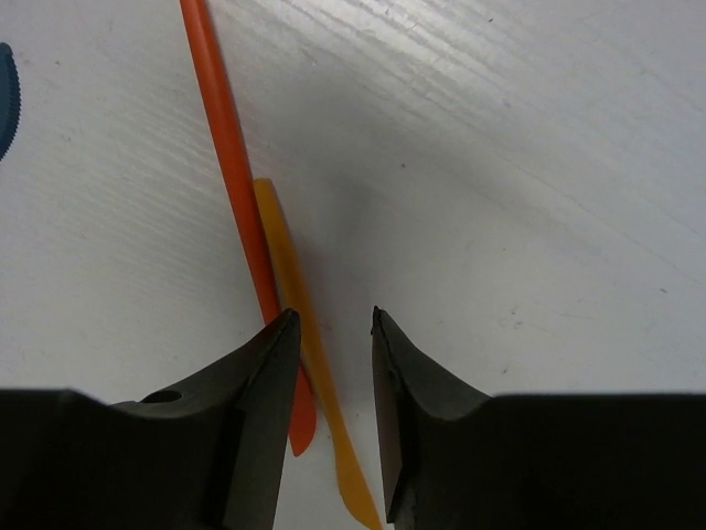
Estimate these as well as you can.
What's the camera depth reading for the spot at pixel (513, 358)? Answer: 17.9 centimetres
What's the camera depth reading for the spot at pixel (556, 341)? Answer: 17.6 centimetres
What's the camera depth reading for the spot at pixel (592, 286)? Answer: 16.6 centimetres
What's the camera depth reading for the spot at pixel (423, 136)? Answer: 14.0 centimetres
What's the camera depth reading for the spot at pixel (373, 271)? Answer: 16.0 centimetres
What's the camera depth reading for the spot at pixel (638, 29)? Answer: 12.9 centimetres
